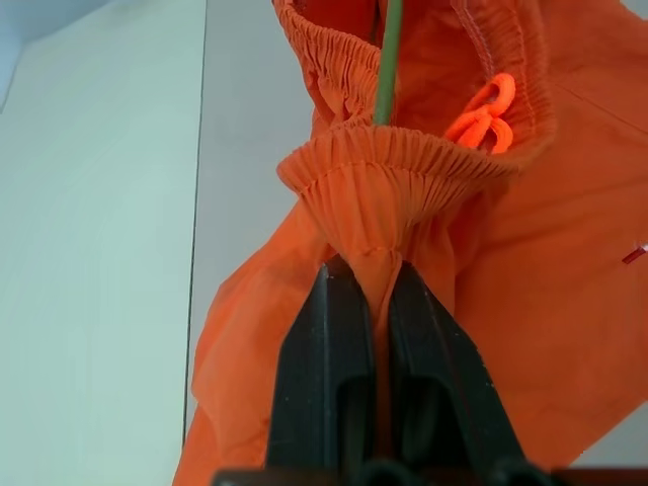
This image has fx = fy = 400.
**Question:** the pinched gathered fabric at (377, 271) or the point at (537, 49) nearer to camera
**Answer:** the pinched gathered fabric at (377, 271)

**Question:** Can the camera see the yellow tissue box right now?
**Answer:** no

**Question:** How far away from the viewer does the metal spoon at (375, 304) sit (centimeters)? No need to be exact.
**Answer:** not in frame

